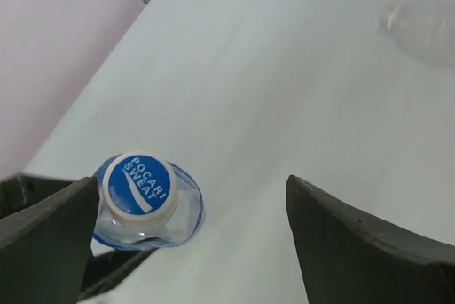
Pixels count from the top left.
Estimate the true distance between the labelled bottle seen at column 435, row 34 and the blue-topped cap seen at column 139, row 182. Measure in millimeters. 475 mm
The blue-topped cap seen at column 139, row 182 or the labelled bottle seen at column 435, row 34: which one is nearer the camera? the blue-topped cap
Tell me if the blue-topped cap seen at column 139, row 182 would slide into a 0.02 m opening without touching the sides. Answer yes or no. no
